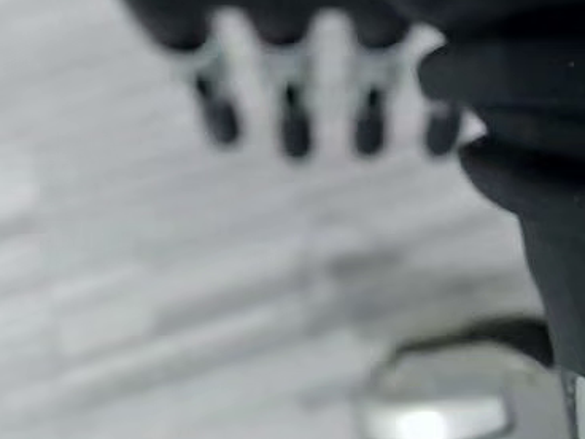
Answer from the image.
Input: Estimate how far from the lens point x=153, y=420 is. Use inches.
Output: Somewhere near 20.8 in.
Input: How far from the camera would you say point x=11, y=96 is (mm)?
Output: Close to 655 mm.
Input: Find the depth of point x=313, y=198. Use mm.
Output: 573 mm, roughly.
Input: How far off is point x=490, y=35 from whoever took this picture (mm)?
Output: Estimated at 104 mm.
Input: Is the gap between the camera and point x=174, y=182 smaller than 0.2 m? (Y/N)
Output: N.
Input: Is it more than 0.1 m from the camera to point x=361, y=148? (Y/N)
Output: Y.
